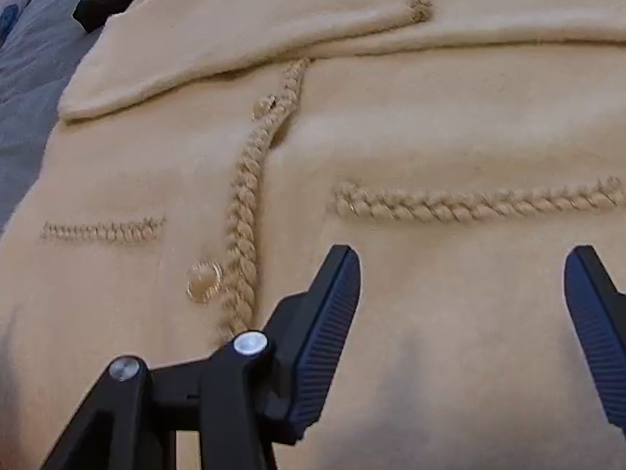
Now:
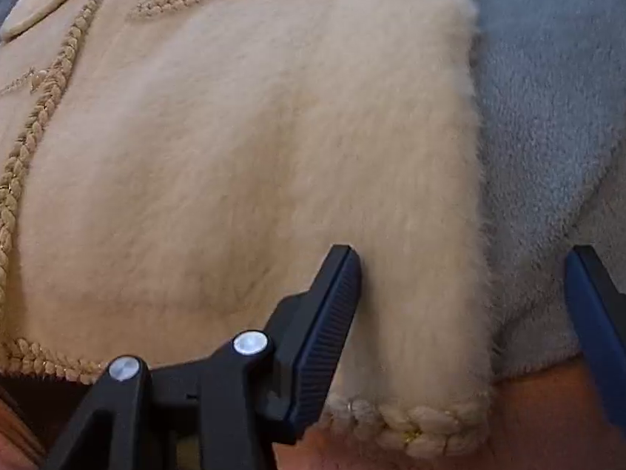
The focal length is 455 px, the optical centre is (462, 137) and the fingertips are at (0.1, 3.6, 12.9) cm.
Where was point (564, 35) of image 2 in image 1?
out of view
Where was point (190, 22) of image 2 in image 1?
[459, 252]
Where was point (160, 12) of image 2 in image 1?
[393, 217]
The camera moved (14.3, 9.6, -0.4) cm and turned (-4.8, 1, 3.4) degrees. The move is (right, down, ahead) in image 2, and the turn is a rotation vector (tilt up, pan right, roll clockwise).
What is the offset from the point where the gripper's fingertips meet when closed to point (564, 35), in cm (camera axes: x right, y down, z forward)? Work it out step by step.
Same point in image 1: out of view, so can't triangulate
Depth ≈ 15.5 cm
Right of the camera ≈ 3.6 cm
Down from the camera ≈ -3.6 cm
From the fingertips = (right, down, depth) - fingertips = (3.6, -3.6, 15.5) - (0.1, 3.6, 12.9) = (3.5, -7.2, 2.6) cm
Between the fingers? no
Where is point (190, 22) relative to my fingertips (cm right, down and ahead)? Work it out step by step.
Same point in image 1: (459, 252)
Lens distortion: too large to triangulate
Depth ≈ 20.4 cm
Right of the camera ≈ -14.4 cm
Down from the camera ≈ -6.1 cm
From the fingertips = (right, down, depth) - fingertips = (-14.4, -6.1, 20.4) - (0.1, 3.6, 12.9) = (-14.5, -9.7, 7.5) cm
Between the fingers? no
